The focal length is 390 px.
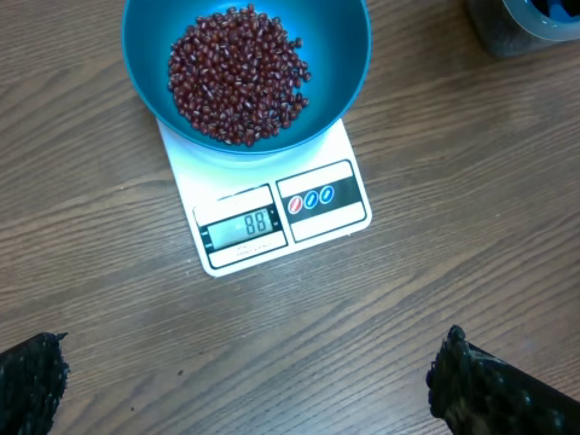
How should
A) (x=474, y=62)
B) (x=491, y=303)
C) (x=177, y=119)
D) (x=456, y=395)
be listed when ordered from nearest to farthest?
(x=456, y=395) < (x=177, y=119) < (x=491, y=303) < (x=474, y=62)

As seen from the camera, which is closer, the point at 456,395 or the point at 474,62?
the point at 456,395

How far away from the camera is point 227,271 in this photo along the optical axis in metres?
0.326

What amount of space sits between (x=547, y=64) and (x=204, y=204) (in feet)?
1.198

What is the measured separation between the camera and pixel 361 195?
0.347m

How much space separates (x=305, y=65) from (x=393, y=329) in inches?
9.45

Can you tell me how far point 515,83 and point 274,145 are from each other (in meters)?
0.260

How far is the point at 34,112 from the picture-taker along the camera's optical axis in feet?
1.087

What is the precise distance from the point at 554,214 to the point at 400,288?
0.167 metres

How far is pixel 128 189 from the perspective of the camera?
1.101ft

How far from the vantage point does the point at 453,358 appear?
9.6 centimetres

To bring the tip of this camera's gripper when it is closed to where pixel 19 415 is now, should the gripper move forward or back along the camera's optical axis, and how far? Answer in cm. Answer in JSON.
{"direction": "back", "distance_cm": 1.8}

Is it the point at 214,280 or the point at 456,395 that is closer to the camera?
the point at 456,395

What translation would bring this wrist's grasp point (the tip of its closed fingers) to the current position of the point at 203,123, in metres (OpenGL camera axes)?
(-0.059, 0.107, -0.208)

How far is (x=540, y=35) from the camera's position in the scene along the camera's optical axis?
0.335 m

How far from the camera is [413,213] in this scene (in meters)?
0.371

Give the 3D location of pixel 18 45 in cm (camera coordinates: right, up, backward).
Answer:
(-24.8, 15.8, -33.6)

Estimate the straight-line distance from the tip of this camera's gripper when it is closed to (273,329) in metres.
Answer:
0.254

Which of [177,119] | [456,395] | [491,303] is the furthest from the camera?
[491,303]

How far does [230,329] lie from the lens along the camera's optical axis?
1.098 feet

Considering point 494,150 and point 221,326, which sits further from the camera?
point 494,150

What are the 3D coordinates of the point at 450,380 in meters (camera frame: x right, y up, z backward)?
(0.038, -0.039, -0.097)

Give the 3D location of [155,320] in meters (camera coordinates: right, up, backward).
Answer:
(-0.116, -0.088, -0.326)

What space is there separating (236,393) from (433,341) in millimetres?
179

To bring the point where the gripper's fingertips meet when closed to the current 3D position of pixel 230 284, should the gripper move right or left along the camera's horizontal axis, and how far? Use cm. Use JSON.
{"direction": "left", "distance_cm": 4.3}

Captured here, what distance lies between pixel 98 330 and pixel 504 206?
38.3cm

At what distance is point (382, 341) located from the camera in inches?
13.90
